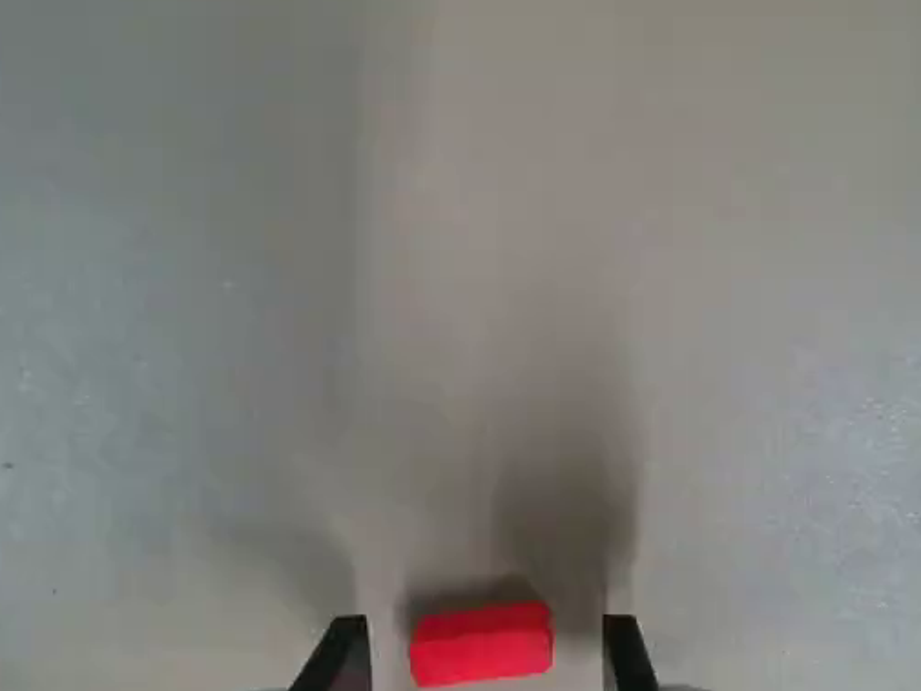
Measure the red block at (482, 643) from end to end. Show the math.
Real size ~ 3.2 cm
Edges: (410, 653), (553, 635)
Size in the image = sqrt((553 - 410)**2 + (653 - 635)**2) = 144 px
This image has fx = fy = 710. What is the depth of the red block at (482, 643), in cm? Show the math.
Depth = focal length * real size / size in the image = 710 * 3.2 / 144 = 15.8 cm
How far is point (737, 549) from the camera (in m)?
0.159
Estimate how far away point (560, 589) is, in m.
0.163
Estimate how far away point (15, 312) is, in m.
0.156
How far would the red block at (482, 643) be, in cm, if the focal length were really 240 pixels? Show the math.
Depth = focal length * real size / size in the image = 240 * 3.2 / 144 = 5.3 cm
